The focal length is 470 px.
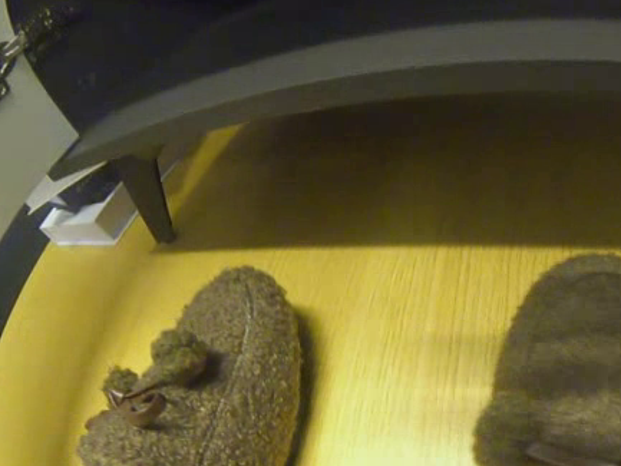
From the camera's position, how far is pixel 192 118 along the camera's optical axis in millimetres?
201

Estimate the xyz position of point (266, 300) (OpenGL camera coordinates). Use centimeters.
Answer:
(-2.0, -3.2, -20.1)

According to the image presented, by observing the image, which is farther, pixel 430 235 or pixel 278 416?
pixel 430 235

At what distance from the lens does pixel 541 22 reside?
13.8 cm

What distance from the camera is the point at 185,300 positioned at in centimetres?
28.8

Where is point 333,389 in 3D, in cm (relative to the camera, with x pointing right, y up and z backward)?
(0.7, -7.8, -19.6)

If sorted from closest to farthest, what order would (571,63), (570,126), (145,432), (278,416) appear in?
1. (571,63)
2. (145,432)
3. (278,416)
4. (570,126)

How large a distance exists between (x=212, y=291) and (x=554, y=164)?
20.0cm

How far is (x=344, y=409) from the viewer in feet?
0.613

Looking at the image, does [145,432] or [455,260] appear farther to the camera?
[455,260]

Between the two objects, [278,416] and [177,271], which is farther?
[177,271]

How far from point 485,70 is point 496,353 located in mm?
127

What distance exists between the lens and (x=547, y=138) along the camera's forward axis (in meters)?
0.256

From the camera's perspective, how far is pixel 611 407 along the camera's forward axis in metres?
0.092

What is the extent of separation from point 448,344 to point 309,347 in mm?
70

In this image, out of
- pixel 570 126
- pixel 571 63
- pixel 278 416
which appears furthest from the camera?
pixel 570 126

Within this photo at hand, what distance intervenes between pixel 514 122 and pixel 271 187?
0.568ft

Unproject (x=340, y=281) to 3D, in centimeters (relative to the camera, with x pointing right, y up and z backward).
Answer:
(1.6, -2.9, -23.9)

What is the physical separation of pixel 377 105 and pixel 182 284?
210 mm

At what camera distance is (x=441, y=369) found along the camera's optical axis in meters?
0.179

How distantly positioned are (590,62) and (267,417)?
0.180m

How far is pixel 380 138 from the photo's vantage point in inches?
12.65

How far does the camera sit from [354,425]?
179 millimetres
